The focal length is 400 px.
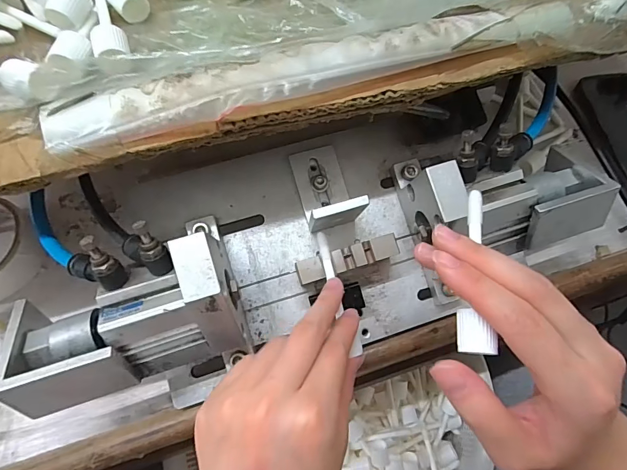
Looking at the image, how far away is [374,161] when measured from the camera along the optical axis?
308 mm

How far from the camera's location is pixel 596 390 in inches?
6.16

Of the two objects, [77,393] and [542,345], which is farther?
[77,393]

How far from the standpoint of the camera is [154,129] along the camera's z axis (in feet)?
0.687

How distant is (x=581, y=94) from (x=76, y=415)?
53.7 cm

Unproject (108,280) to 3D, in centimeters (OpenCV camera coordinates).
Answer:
(-11.3, 2.5, 22.9)

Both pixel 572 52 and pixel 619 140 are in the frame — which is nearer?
pixel 572 52

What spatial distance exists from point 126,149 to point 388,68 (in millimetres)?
147

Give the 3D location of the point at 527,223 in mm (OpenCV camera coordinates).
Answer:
(143, -8, 255)

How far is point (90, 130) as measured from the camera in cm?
21.0

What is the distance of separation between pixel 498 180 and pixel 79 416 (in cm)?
33.1

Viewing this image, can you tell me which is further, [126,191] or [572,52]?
[126,191]

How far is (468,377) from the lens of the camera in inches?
6.73

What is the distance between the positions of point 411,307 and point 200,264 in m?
0.156

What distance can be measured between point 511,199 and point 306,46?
15.3 cm

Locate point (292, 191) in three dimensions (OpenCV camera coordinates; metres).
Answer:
(-0.015, -0.033, 0.299)

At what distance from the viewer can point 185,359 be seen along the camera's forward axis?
0.248 meters

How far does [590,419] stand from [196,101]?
232 millimetres

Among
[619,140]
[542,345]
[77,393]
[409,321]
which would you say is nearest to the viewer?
[542,345]

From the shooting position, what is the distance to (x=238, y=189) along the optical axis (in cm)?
30.0

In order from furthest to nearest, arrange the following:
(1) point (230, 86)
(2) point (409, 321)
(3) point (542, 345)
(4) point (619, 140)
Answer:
(4) point (619, 140) > (2) point (409, 321) > (1) point (230, 86) > (3) point (542, 345)

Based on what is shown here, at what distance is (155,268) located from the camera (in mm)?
232

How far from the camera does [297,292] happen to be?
0.957ft
